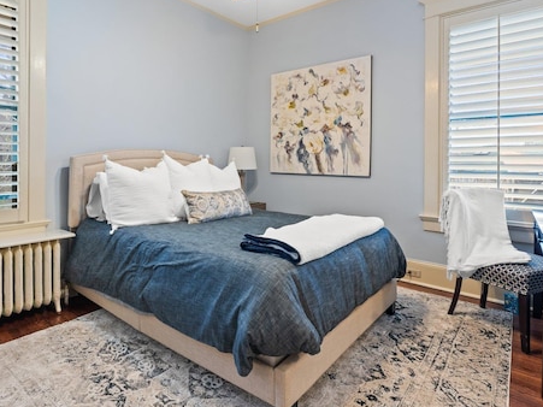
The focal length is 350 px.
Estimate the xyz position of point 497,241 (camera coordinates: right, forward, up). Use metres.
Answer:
(1.53, 2.63, -0.25)

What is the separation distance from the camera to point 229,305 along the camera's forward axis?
158 centimetres

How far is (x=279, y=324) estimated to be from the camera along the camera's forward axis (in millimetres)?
1470

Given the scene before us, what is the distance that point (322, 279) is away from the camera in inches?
70.7

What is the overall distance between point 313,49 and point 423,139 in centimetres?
154

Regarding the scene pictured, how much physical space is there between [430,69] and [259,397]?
3013mm

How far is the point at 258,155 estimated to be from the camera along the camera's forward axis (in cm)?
450

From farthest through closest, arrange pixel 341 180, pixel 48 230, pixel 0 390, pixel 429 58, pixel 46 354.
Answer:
pixel 341 180 > pixel 429 58 > pixel 48 230 > pixel 46 354 > pixel 0 390

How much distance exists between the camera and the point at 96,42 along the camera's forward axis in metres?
2.86

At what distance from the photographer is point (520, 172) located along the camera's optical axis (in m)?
2.99

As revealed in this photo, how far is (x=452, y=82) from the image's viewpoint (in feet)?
10.5

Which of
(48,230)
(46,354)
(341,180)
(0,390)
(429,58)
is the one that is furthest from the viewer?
(341,180)

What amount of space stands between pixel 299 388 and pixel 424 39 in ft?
10.2

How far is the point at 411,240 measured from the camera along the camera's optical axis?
353 centimetres

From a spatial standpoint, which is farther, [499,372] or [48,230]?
[48,230]

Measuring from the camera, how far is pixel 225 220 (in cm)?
282

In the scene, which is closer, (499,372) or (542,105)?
(499,372)

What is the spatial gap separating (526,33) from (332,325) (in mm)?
2738

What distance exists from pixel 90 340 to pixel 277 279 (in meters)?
1.42

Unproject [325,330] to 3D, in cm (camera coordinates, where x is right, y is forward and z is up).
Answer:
(25, 174, -60)

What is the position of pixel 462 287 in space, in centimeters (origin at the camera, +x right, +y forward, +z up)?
(161, 326, -71)

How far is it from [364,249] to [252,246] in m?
0.76

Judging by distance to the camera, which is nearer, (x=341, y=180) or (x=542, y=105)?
(x=542, y=105)
